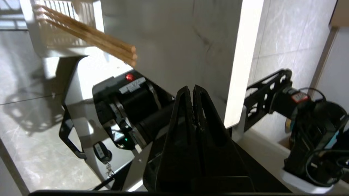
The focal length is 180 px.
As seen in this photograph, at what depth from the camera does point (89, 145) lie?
0.695m

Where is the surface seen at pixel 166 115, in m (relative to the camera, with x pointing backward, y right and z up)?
(-0.534, -0.019, -0.044)

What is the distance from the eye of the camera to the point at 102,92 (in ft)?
2.089

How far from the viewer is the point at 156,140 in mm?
495

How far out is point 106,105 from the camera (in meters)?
0.648

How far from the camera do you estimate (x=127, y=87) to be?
2.162ft

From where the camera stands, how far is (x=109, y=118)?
66.4 centimetres

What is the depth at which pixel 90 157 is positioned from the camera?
71.6 centimetres

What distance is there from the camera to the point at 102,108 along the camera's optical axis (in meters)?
0.644

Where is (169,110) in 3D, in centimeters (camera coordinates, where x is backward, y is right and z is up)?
(-54.2, -1.2, -2.8)

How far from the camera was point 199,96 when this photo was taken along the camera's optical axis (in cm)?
12.6
